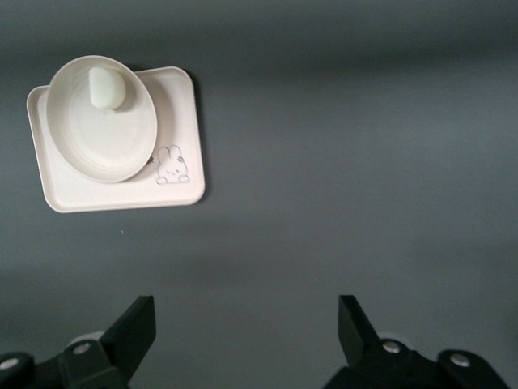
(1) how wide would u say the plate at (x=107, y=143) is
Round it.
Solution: 19 cm
